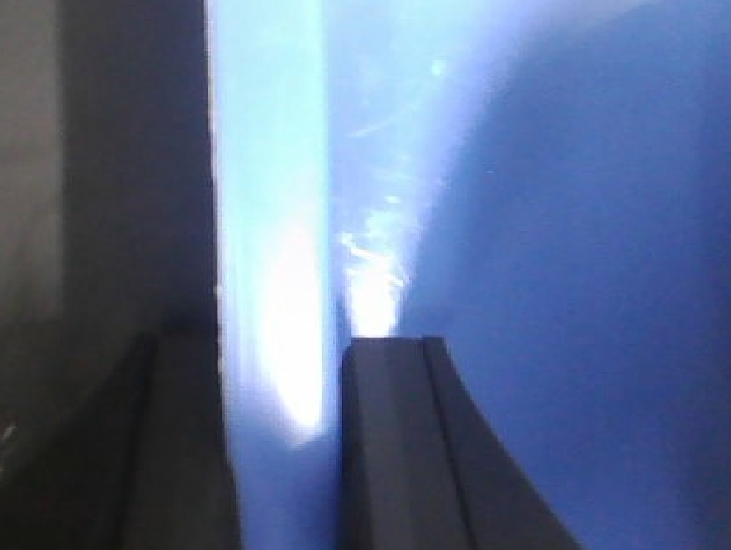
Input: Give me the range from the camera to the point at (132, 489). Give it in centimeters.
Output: Its depth is about 8.3 centimeters.
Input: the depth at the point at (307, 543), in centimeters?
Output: I'd estimate 10.0 centimeters.
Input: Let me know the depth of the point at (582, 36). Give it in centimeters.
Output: The camera is 15.7 centimeters from the point at (582, 36).
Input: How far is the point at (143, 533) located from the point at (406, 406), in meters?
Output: 0.032 meters
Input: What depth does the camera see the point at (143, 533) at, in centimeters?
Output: 7.9 centimeters from the camera.
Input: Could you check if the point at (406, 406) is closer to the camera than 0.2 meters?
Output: yes
